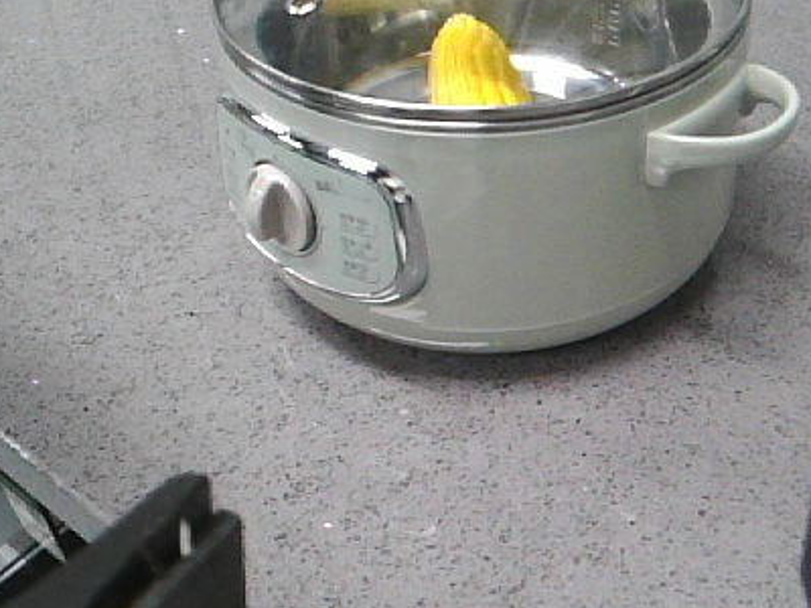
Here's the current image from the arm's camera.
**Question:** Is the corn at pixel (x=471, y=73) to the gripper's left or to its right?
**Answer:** Hmm, left.

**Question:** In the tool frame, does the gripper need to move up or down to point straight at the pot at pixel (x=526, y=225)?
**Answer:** You'd move down.

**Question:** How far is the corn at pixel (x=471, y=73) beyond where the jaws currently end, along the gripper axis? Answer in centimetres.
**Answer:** About 38.2 cm, forward only.

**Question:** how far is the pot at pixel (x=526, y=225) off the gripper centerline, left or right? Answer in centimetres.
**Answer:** Something like 0.6 cm right.

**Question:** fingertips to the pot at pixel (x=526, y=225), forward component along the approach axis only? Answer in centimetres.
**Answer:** About 27.3 cm.

